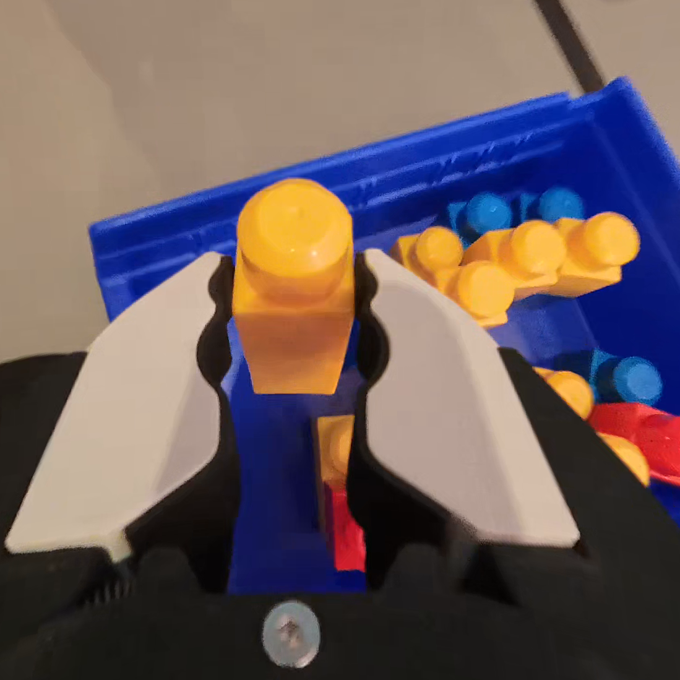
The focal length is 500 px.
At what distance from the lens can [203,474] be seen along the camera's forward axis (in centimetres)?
7.2

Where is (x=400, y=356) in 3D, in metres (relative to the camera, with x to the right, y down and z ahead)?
(0.011, 0.002, 0.095)

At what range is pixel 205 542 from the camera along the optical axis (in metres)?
0.078

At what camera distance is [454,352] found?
3.79 inches

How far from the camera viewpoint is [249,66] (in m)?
0.338

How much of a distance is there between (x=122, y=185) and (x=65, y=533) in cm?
30.0

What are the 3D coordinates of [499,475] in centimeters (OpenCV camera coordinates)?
(2.2, 1.9, 7.5)

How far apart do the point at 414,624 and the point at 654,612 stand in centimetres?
2.8

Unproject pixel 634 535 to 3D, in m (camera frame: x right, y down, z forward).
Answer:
(0.037, 0.024, 0.070)

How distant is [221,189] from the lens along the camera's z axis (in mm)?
217

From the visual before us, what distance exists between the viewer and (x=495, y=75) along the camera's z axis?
36.8 centimetres

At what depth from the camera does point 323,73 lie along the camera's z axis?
1.136 ft

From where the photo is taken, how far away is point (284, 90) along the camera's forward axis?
1.114 feet

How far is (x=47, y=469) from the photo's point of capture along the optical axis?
0.070 metres
